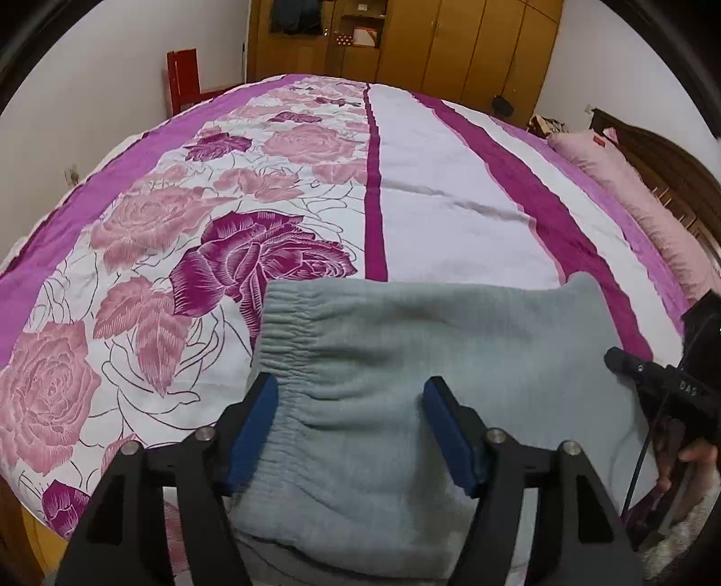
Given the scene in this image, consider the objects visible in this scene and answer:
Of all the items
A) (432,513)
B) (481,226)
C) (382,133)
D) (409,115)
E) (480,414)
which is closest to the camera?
(432,513)

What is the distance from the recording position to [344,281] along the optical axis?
15.3 centimetres

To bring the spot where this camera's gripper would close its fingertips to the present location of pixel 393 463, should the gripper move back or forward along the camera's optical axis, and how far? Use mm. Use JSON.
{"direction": "back", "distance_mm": 27}

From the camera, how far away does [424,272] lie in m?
0.194

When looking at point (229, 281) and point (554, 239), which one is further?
point (554, 239)

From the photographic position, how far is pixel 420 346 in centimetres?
14.0

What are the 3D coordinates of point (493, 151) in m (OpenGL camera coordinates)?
(0.329, 0.355, -0.491)

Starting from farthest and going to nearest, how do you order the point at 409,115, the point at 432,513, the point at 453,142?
the point at 409,115 > the point at 453,142 > the point at 432,513

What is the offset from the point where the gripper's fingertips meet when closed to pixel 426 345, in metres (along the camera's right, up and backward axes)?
(0.042, 0.015, -0.011)

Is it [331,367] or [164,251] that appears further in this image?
[164,251]

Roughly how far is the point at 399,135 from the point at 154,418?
0.486 meters

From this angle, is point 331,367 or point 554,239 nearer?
point 331,367

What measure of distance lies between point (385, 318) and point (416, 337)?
0.064ft

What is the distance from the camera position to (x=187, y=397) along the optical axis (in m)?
0.118

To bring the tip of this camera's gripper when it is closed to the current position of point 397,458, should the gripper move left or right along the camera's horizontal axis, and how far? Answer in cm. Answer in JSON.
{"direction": "right", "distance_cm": 2.1}

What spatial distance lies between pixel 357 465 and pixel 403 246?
160 millimetres

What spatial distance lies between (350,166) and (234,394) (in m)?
0.266

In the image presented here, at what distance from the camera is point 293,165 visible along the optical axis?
0.270m

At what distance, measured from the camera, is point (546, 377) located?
0.454 ft

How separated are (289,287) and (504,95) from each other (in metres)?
3.069

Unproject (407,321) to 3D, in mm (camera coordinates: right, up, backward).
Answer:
(31, -7, -145)

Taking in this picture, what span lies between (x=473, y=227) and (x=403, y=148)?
7.48 inches

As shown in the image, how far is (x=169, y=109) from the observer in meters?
1.211

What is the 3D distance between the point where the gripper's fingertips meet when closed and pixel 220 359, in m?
0.067

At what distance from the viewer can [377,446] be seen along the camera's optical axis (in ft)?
0.354

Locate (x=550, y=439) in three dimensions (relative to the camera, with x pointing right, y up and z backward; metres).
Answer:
(0.117, -0.076, -0.115)

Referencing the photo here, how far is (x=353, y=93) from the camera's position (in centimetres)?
63.4
